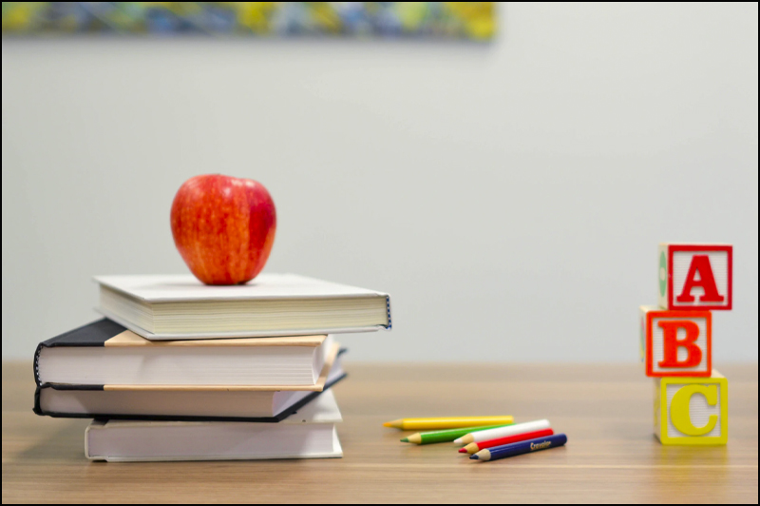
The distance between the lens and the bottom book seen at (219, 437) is 25.1 inches.
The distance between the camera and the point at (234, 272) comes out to 29.7 inches.
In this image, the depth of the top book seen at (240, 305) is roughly 25.1 inches.
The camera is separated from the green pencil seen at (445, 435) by 26.4 inches.
